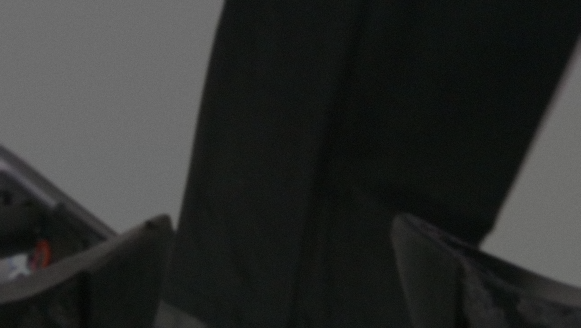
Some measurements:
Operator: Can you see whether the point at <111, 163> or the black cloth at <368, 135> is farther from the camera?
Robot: The point at <111, 163> is further.
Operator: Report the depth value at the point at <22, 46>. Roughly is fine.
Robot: 474 millimetres or so.
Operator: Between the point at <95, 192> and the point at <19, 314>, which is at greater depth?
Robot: It's the point at <95, 192>.
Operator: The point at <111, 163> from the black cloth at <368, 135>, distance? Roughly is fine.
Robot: I'd say 281 millimetres.
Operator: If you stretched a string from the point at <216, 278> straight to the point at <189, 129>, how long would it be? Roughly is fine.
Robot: Around 140 millimetres, point to point.
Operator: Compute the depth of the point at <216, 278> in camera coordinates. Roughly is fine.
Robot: It's 353 millimetres away.
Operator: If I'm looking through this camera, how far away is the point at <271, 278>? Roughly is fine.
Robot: 326 millimetres.
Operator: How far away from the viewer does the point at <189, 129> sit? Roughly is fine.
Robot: Its depth is about 358 millimetres.
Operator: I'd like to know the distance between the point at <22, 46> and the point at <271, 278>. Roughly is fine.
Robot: That's roughly 421 millimetres.
